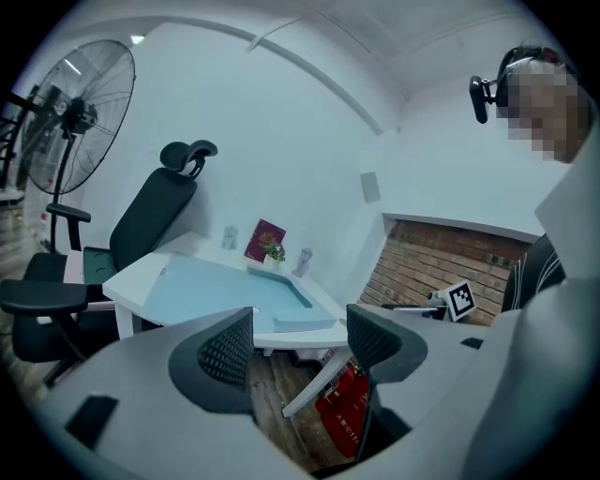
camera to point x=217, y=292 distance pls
About 33.5 centimetres from the camera.

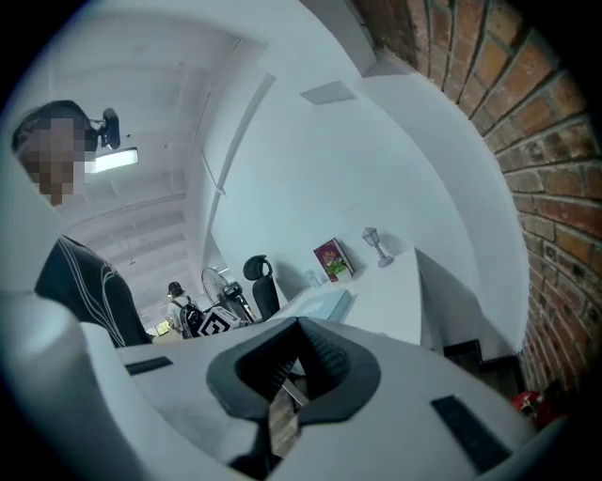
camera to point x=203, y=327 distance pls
About 23.3 centimetres from the camera.

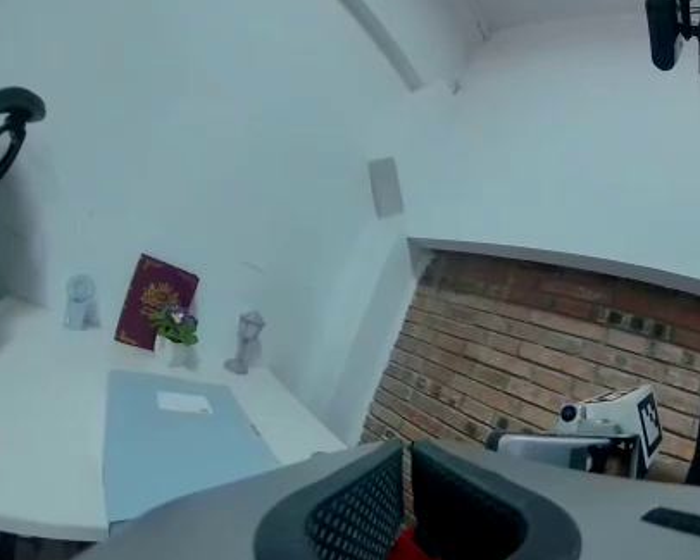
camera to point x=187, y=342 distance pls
About 57.6 centimetres from the camera.

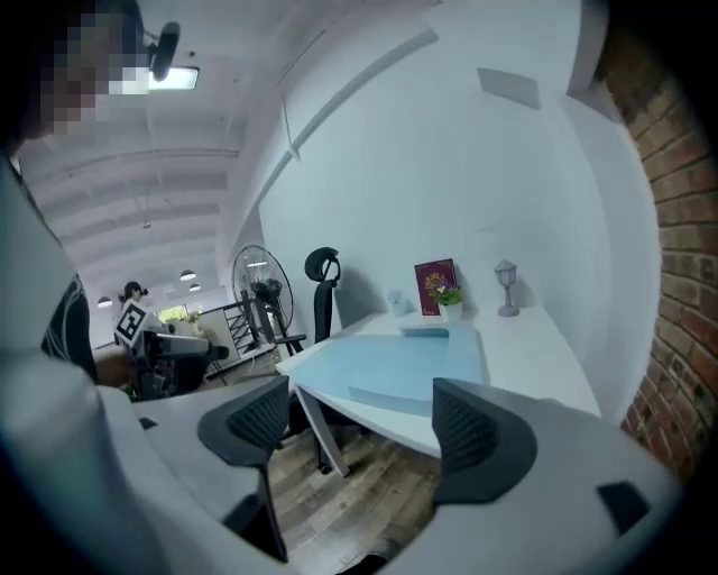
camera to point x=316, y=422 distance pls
About 56.8 centimetres from the camera.

